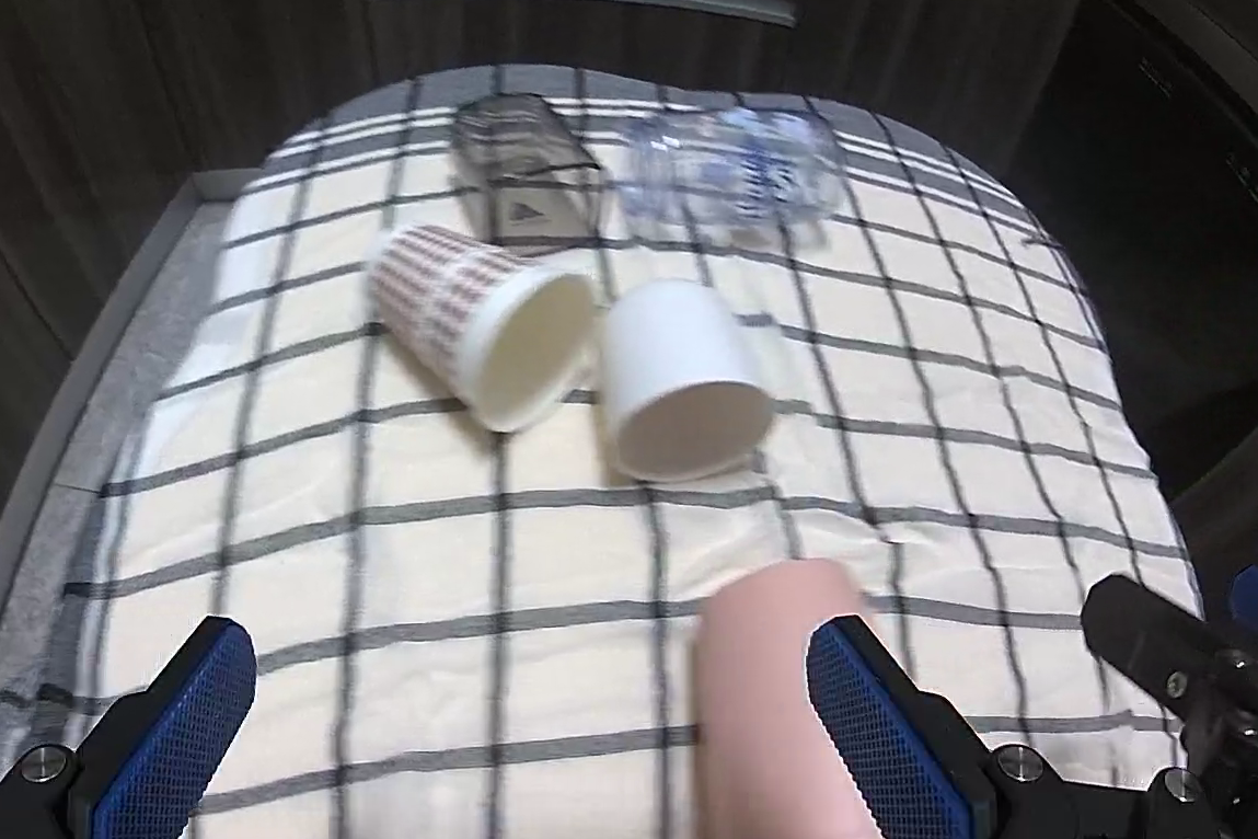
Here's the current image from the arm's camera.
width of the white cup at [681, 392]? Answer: 2.3 inches
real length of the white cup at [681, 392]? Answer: 3.3 inches
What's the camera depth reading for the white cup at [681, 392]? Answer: 9.2 inches
